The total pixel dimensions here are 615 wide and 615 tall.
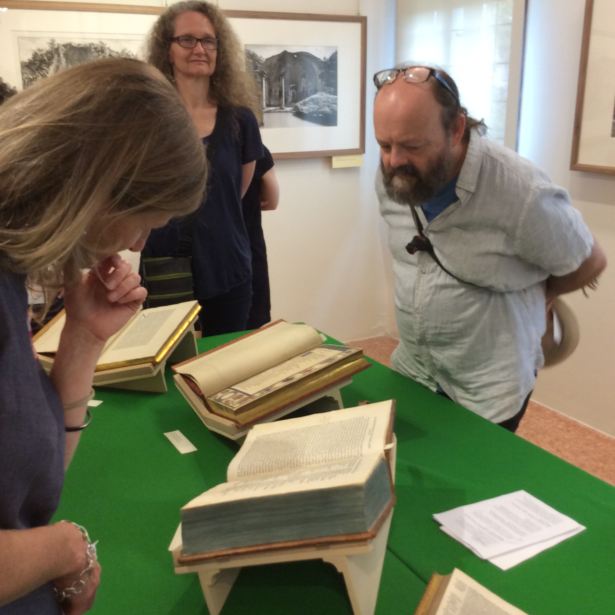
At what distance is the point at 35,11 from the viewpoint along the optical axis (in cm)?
285

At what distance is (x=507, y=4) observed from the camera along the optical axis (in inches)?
113

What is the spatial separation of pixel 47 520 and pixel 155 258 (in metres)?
1.42

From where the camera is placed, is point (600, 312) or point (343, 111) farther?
point (343, 111)

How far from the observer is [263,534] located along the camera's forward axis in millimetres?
757

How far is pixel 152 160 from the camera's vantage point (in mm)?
699

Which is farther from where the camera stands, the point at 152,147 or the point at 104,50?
the point at 104,50

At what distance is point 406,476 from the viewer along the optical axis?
1.07 meters

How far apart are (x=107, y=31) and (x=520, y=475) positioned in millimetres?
2902

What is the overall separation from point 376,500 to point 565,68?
2.53m

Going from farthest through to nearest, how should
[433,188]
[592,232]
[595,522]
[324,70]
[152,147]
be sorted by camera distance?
[324,70] > [592,232] > [433,188] > [595,522] > [152,147]

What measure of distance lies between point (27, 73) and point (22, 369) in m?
2.74

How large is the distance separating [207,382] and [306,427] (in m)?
0.27

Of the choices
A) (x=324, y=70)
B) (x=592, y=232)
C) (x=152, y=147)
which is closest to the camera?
(x=152, y=147)

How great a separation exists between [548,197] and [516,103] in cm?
162

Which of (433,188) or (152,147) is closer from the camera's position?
(152,147)

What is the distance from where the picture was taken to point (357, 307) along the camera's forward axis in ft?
13.4

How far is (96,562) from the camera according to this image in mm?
781

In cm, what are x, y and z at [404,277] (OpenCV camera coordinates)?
(27, -8, 170)

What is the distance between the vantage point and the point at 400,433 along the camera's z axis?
48.2 inches

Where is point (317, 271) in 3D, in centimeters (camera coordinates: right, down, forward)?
(6, -23, 386)

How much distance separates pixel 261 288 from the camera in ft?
9.04

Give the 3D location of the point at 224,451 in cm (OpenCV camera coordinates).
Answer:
(-16, 29, 119)
